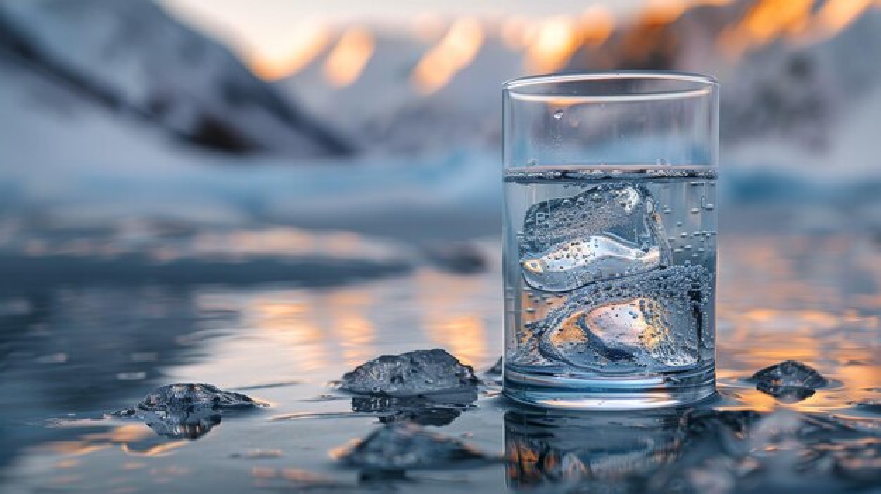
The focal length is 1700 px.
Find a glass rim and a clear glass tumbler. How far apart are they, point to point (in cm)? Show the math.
Glass rim: at (614, 76), depth ≈ 59.4 cm
Clear glass tumbler: at (610, 238), depth ≈ 59.1 cm
Gap in the image plane ≈ 5.7 cm
Depth gap = 59.4 - 59.1 = 0.3 cm
Straight-line distance = √(gap in the image plane² + depth gap²) = √(5.7² + 0.3²) = 5.7 cm
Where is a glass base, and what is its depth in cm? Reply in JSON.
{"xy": [610, 390], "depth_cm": 57.9}
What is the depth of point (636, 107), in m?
0.593
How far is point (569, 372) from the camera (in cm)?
58.5
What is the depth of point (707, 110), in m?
0.606
